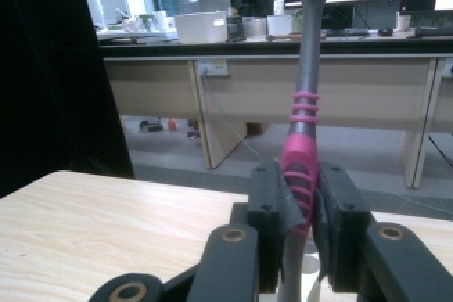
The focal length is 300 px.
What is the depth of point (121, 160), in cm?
146.6
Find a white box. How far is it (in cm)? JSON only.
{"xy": [202, 29], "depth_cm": 147.9}
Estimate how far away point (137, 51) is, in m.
1.431
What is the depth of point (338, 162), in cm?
190.8
